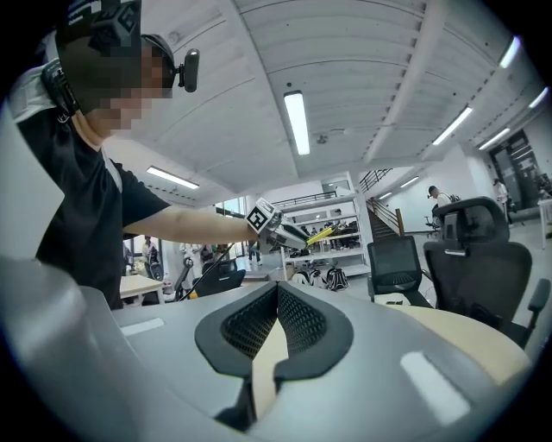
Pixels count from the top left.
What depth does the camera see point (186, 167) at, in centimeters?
The camera is 217.1 cm from point (186, 167).
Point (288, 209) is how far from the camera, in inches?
Point (288, 209) sits about 124.2 in away.
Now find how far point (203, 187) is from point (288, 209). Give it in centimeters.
roughly 265.6 cm
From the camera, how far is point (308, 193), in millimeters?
Estimated at 9147 mm.
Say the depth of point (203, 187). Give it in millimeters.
Maybe 3581 mm.
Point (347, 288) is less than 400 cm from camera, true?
Yes
